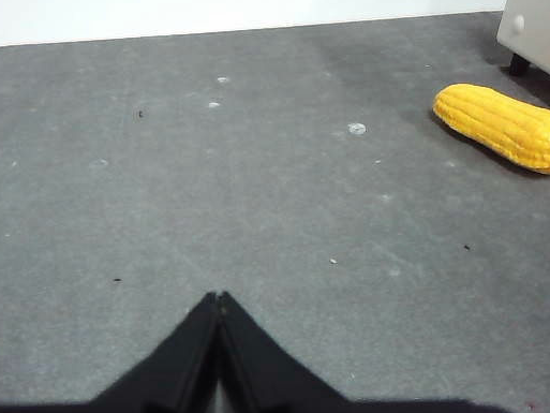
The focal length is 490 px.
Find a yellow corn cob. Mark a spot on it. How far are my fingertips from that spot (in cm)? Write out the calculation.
Where the fingertips would meet: at (221, 326), depth ~ 12.3 cm
Yellow corn cob: at (515, 128), depth ~ 36.2 cm
Forward = object depth - fingertip depth = 36.2 - 12.3 = 23.9 cm
Right of the fingertips ~ 21.9 cm
Down from the fingertips ~ -9.0 cm
Straight-line distance = sqrt(forward**2 + right**2 + down**2) = sqrt(23.9**2 + 21.9**2 + (-9.0)**2) = 33.6 cm
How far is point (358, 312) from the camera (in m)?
0.265
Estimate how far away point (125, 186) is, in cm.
38.2
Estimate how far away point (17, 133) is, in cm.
46.7
